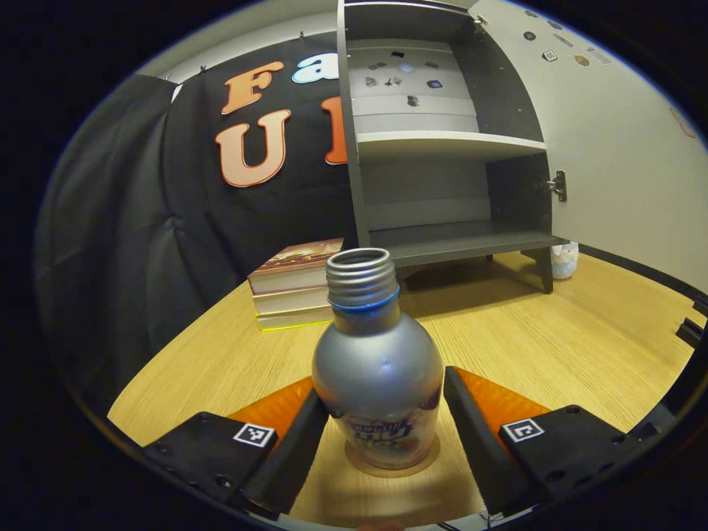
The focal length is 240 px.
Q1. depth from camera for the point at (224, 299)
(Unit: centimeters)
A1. 67 centimeters, roughly.

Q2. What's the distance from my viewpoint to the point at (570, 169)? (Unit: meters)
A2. Roughly 0.23 meters from the viewpoint.

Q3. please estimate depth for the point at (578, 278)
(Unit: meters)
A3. I'd say 0.40 meters.

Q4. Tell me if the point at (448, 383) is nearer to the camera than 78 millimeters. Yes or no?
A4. no

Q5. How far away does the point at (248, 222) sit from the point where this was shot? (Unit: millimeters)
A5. It's roughly 835 millimeters from the lens.

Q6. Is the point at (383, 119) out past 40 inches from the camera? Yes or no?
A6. no

